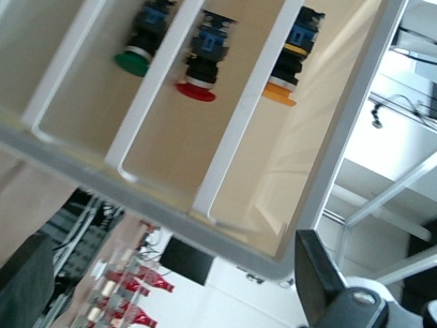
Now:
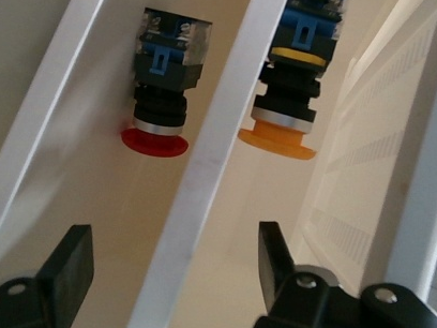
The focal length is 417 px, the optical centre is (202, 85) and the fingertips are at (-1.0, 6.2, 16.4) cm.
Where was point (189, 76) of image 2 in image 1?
[222, 54]
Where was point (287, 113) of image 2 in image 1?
[283, 79]
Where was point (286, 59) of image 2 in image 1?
[287, 50]
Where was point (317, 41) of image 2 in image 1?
[304, 41]
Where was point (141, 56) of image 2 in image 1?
[197, 38]
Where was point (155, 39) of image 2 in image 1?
[207, 29]
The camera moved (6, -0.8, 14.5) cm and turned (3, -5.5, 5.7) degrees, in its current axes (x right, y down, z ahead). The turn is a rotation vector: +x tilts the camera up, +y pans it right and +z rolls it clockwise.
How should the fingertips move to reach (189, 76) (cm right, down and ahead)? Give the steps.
Match in image 1: (222, 54)
Lens distortion: small
Without the rotation = (222, 54) rotated by (-3, 5.5, -5.7) degrees = (260, 72)
Shift in x = 260 − 189 = 71 px
Pixels from centre = 260 − 202 = 58 px
Depth = (focal length × move right − pixels from centre × move ahead) ÷ shift = (417 × 6 − 58 × 14.5) ÷ 71 = (2502 − 841) ÷ 71 = 1661 ÷ 71 = 23.4 cm
Right of the camera = (x − centre x) × depth ÷ focal length = (189 − 202) × 23.4 ÷ 417 = -0.7 cm
Down from the camera = (y − centre y) × depth ÷ focal length = (76 − 85) × 23.4 ÷ 417 = -0.5 cm
From the fingertips = (right, down, depth) − fingertips = (-0.7, -0.5, 23.4) − (-1.0, 6.2, 16.4) = (0.3, -6.7, 7.0) cm
Between the fingers? no
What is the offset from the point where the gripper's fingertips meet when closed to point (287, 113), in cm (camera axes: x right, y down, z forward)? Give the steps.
Match in image 1: (283, 79)
Lens distortion: small
Without the rotation = (283, 79) rotated by (-3, 5.5, -5.7) degrees = (325, 91)
Shift in x = 325 − 287 = 38 px
Pixels from centre = 325 − 202 = 123 px
Depth = (focal length × move right − pixels from centre × move ahead) ÷ shift = (417 × 6 − 123 × 14.5) ÷ 38 = (2502 − 1783.5) ÷ 38 = 718.5 ÷ 38 = 18.9 cm
Right of the camera = (x − centre x) × depth ÷ focal length = (287 − 202) × 18.9 ÷ 417 = 3.9 cm
Down from the camera = (y − centre y) × depth ÷ focal length = (113 − 85) × 18.9 ÷ 417 = 1.3 cm
From the fingertips = (right, down, depth) − fingertips = (3.9, 1.3, 18.9) − (-1.0, 6.2, 16.4) = (4.9, -4.9, 2.5) cm
Between the fingers? no
